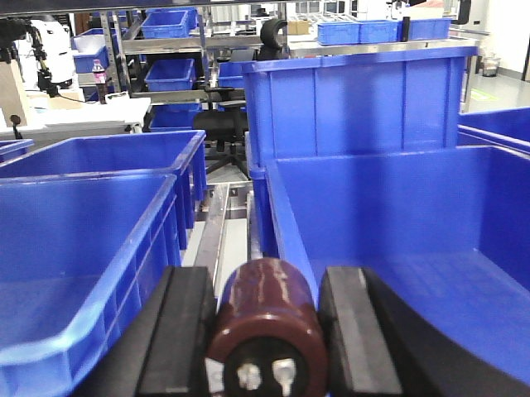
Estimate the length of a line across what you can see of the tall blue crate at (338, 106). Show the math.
Real size ≈ 32.7 cm
Opposite edges: (248, 116), (460, 94)
Size in the image = √((460 - 248)² + (116 - 94)²) = 213 px
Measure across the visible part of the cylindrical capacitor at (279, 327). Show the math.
Real size ≈ 2.3 cm
Opposite edges: (214, 327), (320, 327)
Size in the image = 320 - 214 = 106 px
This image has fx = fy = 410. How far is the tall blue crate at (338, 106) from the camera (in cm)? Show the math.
Depth = focal length × real size / size in the image = 410 × 32.7 / 213 = 62.9 cm
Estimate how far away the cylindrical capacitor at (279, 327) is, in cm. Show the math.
Depth = focal length × real size / size in the image = 410 × 2.3 / 106 = 8.9 cm
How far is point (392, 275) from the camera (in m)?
0.57
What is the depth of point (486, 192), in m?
0.60
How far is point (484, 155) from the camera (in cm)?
60.3
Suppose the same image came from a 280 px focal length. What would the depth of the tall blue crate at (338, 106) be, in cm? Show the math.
Depth = focal length × real size / size in the image = 280 × 32.7 / 213 = 43.0 cm
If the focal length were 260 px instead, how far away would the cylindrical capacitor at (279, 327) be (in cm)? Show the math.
Depth = focal length × real size / size in the image = 260 × 2.3 / 106 = 5.6 cm
